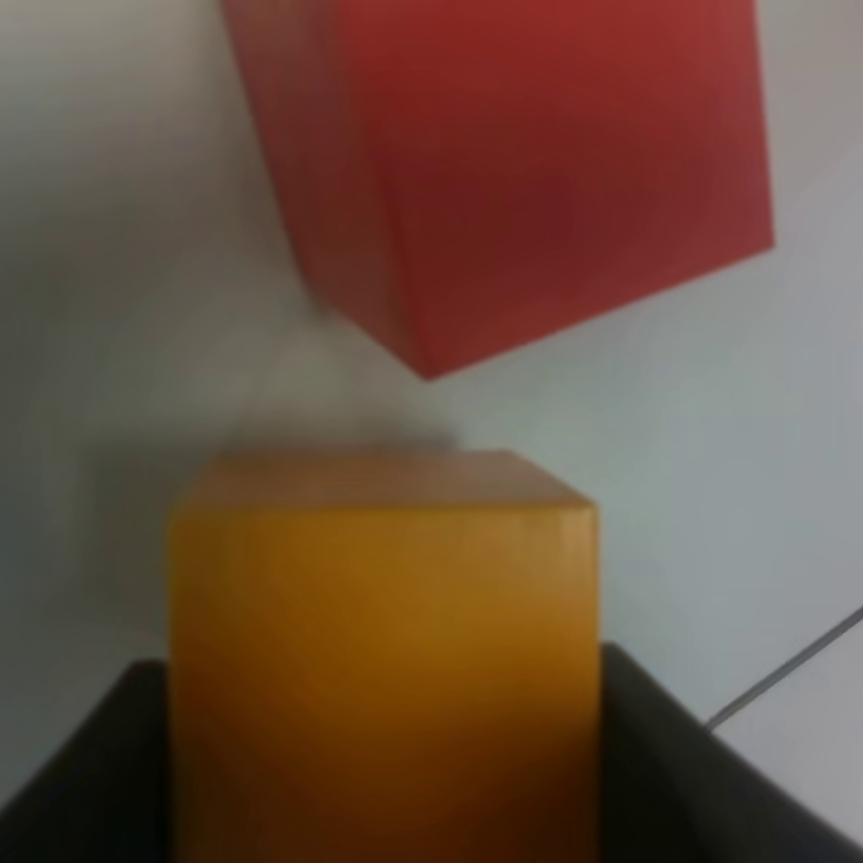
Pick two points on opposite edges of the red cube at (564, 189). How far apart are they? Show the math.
Real span: about 5.4 cm
Endpoints: (275, 189), (770, 189)
Span in the image = 770 - 275 = 495 px
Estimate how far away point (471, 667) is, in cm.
10.4
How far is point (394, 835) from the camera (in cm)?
10.5
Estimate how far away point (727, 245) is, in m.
0.109
